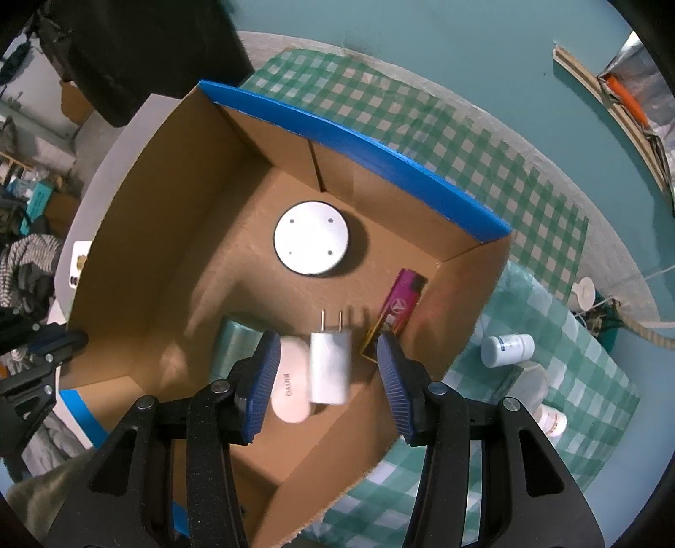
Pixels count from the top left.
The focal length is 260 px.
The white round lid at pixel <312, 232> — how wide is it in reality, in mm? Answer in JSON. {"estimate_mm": 57}
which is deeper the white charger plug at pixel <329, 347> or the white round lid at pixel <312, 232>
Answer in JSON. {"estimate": "white round lid"}
